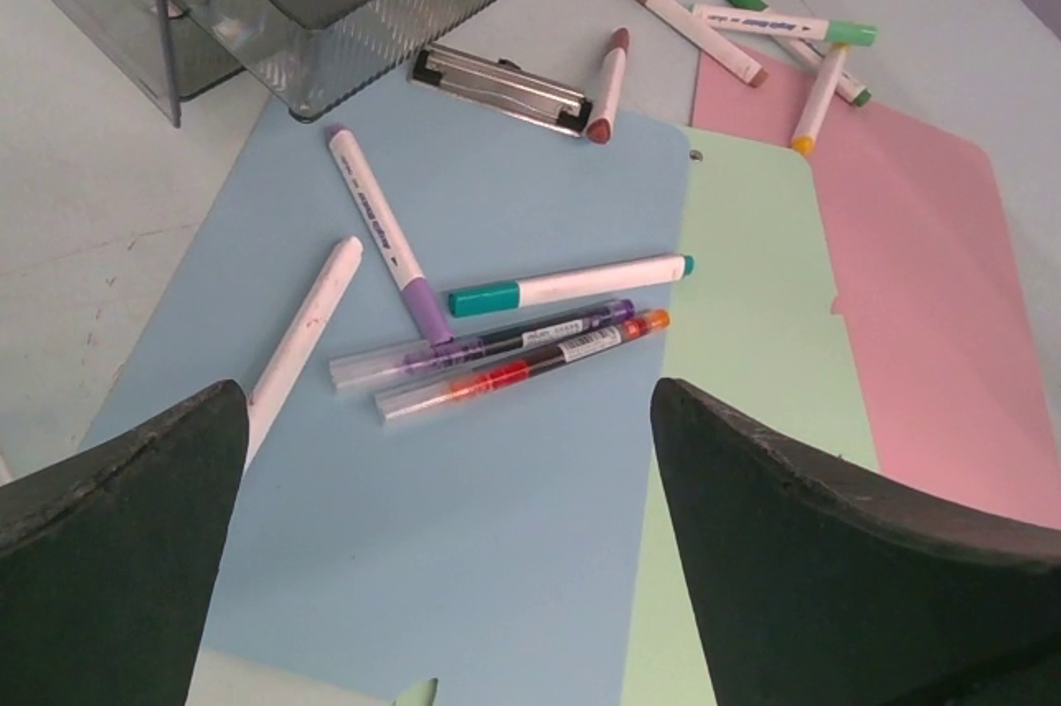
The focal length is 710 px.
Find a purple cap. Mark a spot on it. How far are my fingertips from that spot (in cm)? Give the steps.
Where the fingertips would meet: at (445, 397), depth ≈ 14.9 cm
Purple cap: at (416, 294), depth ≈ 30.9 cm
Ahead = object depth − fingertip depth = 30.9 − 14.9 = 16.0 cm
Right of the fingertips ≈ -1.4 cm
Down from the fingertips ≈ -2.6 cm
Straight-line distance = √(ahead² + right² + down²) = √(16.0² + (-1.4)² + (-2.6)²) = 16.3 cm
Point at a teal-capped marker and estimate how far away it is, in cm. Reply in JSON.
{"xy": [509, 294], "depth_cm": 31.6}
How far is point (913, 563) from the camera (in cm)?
6.5
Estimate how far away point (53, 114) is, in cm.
32.2
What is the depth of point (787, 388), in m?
0.337
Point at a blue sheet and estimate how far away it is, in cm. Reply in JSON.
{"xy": [431, 558], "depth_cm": 26.7}
